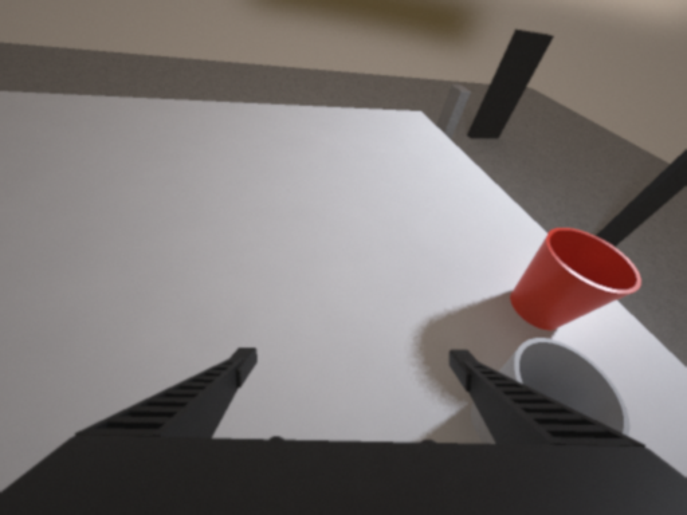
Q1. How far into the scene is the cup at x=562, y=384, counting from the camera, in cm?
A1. Approx. 21.4 cm.

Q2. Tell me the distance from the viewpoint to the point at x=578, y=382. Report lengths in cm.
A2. Approx. 20.5 cm.

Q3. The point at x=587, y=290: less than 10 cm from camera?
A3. No.

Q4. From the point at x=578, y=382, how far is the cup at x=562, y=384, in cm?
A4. Approx. 1.1 cm.

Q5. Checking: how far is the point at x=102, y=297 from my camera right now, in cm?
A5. Approx. 26.5 cm.

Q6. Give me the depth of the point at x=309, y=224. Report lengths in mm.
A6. Approx. 373 mm.

